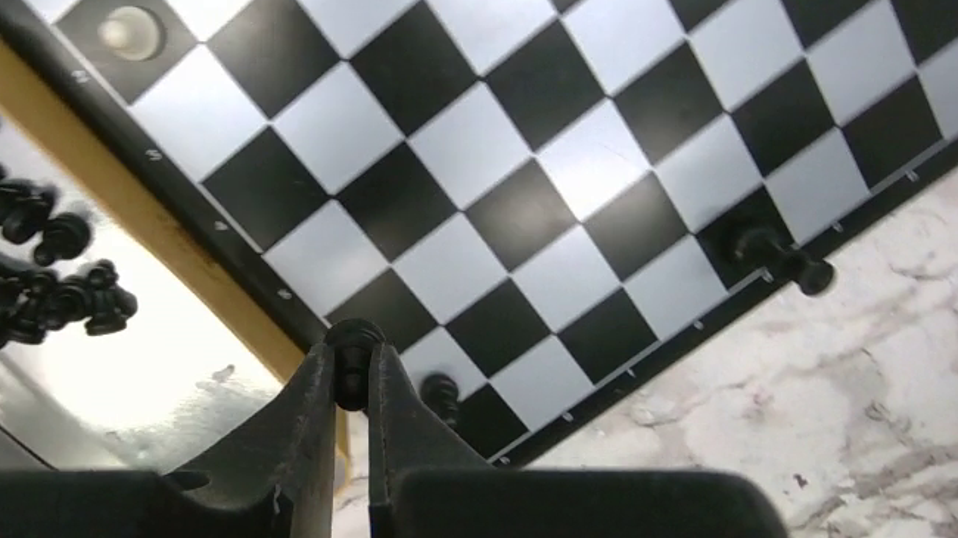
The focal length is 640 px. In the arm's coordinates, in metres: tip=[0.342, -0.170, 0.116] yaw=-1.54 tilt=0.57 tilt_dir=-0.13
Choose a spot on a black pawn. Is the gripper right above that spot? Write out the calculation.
Black pawn: pixel (65, 233)
Where the gripper would land: (340, 258)
Error right in the picture ~ -0.096 m
Error up in the picture ~ 0.011 m
Picture right, in the arm's axes = (cos(yaw), sin(yaw)) = (cos(-1.54), sin(-1.54)) = (0.031, -1.000)
Picture up, in the arm's axes = (-sin(yaw), cos(yaw)) = (1.000, 0.031)
Move = error right * picture right + error up * picture up = -0.096 * (0.031, -1.000) + 0.011 * (1.000, 0.031) = (0.008, 0.096) m
New position = tip + move = (0.342, -0.170) + (0.008, 0.096) = (0.350, -0.074) m
Distance to move = sqrt(0.008**2 + 0.096**2) = 0.096 m
Lined up (within 0.02 m)? 0.096 >= 0.02, so no
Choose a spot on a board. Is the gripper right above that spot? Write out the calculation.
Board: pixel (460, 126)
Where the gripper would land: (340, 258)
Error right in the picture ~ 0.040 m
Error up in the picture ~ 0.046 m
Picture right, in the arm's axes = (cos(yaw), sin(yaw)) = (cos(-1.54), sin(-1.54)) = (0.031, -1.000)
Picture up, in the arm's axes = (-sin(yaw), cos(yaw)) = (1.000, 0.031)
Move = error right * picture right + error up * picture up = 0.040 * (0.031, -1.000) + 0.046 * (1.000, 0.031) = (0.047, -0.039) m
New position = tip + move = (0.342, -0.170) + (0.047, -0.039) = (0.389, -0.209) m
Distance to move = sqrt(0.047**2 + (-0.039)**2) = 0.061 m
Lined up (within 0.02 m)? 0.061 >= 0.02, so no
